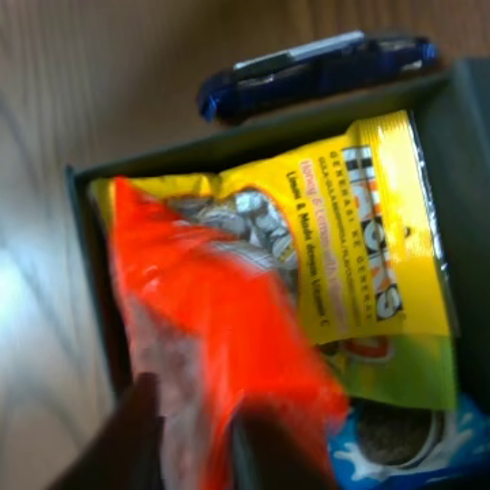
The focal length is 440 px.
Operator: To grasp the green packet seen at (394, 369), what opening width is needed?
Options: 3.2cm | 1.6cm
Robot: 3.2cm
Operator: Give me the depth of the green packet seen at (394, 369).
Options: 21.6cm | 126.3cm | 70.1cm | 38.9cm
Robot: 21.6cm
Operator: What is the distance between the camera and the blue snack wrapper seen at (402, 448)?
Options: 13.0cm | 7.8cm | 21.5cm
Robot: 21.5cm
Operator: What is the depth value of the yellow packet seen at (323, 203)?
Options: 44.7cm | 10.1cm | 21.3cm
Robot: 21.3cm
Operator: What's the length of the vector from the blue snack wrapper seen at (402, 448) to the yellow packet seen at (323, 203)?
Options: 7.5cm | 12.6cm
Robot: 12.6cm
